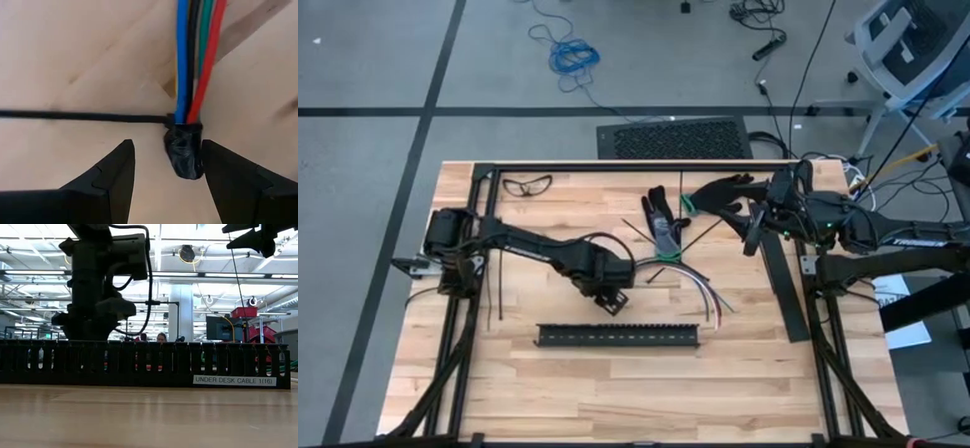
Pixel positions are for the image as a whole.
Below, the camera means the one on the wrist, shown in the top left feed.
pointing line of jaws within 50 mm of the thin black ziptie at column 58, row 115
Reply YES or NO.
NO.
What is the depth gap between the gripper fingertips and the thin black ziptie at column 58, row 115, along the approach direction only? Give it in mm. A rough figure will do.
12 mm.
